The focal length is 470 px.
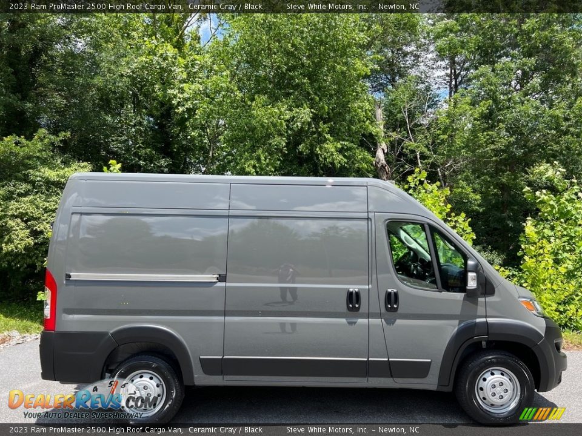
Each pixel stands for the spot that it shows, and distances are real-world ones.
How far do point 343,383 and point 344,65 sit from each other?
13.1 metres

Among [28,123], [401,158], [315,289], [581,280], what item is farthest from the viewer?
[401,158]

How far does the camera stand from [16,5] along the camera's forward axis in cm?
1130

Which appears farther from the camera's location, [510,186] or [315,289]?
[510,186]

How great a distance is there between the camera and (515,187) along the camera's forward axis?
55.2 ft

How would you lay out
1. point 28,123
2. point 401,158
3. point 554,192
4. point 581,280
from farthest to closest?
point 401,158, point 554,192, point 28,123, point 581,280

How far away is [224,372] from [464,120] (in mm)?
14573

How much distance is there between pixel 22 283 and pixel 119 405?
8.62 m

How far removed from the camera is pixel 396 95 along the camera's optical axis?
2020cm

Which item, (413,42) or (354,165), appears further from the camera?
(413,42)

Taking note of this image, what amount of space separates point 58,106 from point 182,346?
11244 mm

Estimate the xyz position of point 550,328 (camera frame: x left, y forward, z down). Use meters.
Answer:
(-2.46, 4.43, 1.05)

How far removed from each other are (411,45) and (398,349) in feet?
69.2

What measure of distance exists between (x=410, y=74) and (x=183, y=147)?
1068 cm

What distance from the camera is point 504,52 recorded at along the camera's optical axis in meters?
18.2

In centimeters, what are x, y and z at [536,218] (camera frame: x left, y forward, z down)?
(-517, 986, 2)

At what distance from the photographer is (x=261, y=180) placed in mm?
4531

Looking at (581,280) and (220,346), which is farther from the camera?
(581,280)

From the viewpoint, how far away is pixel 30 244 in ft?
31.3

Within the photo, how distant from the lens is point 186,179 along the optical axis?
14.7 feet

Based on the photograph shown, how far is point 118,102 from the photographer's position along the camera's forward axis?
50.8ft

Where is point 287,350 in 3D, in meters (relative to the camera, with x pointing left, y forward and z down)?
(0.03, 4.30, 1.22)

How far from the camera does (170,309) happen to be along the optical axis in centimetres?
431
